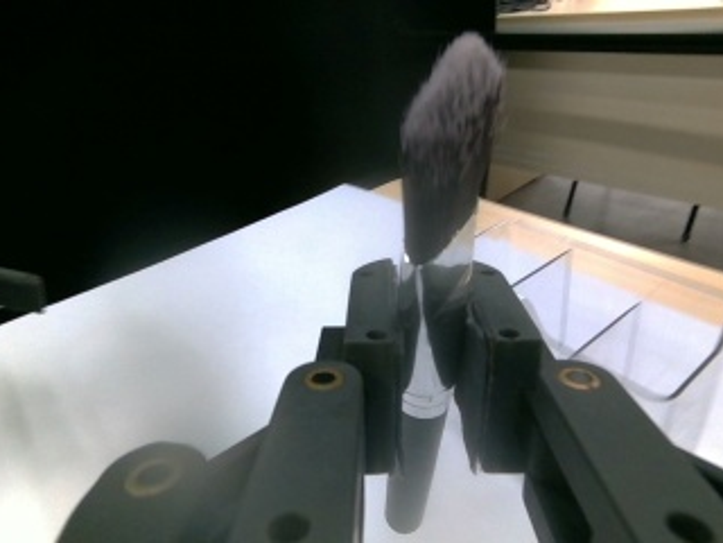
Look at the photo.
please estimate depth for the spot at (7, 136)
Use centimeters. 67.4
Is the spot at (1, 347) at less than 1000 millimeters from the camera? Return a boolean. true
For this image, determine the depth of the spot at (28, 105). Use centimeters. 68.0
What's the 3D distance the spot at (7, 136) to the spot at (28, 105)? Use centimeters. 5.1
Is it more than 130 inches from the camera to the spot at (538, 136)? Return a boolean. false
